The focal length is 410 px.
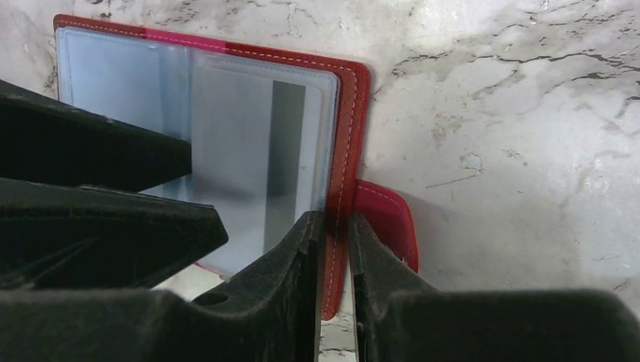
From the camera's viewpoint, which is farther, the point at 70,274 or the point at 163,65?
the point at 163,65

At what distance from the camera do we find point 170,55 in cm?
16.7

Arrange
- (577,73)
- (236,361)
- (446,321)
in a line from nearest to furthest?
(446,321), (236,361), (577,73)

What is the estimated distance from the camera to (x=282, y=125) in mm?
150

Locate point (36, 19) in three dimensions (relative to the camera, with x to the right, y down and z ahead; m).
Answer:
(-0.138, -0.079, 0.205)

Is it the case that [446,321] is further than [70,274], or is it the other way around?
[70,274]

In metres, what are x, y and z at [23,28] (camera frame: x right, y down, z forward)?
(-0.149, -0.077, 0.211)

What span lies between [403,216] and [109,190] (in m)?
0.091

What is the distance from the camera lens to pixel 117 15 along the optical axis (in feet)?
0.592

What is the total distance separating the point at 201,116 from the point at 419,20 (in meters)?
0.091

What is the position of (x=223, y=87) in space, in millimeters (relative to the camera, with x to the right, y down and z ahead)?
(-37, -36, 157)

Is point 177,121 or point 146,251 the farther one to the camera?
point 177,121

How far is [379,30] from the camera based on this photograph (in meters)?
0.130

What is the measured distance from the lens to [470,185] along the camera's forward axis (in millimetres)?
130

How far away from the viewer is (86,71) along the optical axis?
19.4cm

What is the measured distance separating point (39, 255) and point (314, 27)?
10.4cm

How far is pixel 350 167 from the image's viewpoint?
14.5 cm

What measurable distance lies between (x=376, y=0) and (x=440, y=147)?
2.05 inches

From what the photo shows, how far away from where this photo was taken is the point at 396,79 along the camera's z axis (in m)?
0.132

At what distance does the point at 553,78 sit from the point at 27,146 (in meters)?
0.167

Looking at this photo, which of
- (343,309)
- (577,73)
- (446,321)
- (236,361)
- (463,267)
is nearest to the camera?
(446,321)

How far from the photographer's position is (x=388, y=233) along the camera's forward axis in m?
0.145

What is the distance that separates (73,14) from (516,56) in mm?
193
